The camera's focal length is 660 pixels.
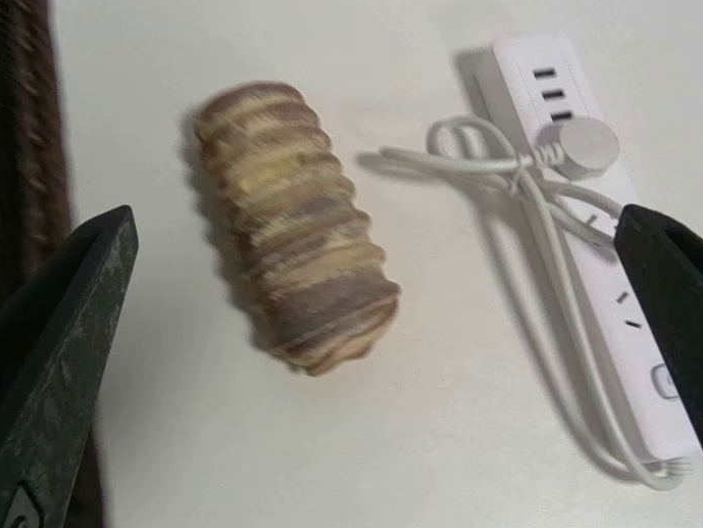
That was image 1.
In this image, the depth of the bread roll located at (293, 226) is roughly 31.2 centimeters.
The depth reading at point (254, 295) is 32.1 centimeters.
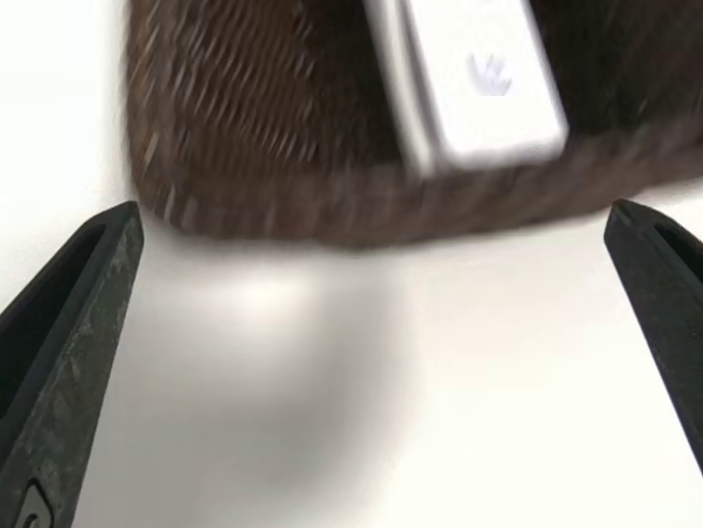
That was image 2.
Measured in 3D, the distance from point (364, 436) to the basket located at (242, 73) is 15.2 centimeters.
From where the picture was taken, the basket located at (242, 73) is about 25.3 centimeters away.
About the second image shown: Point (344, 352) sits 27.9 centimeters from the camera.
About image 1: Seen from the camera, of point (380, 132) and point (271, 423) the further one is point (380, 132).
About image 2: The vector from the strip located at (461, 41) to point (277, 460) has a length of 17.9 centimeters.
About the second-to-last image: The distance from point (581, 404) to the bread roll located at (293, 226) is 17.8 centimeters.
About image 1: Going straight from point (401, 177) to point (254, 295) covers 11.2 centimeters.
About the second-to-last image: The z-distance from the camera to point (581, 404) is 35.3 centimeters.
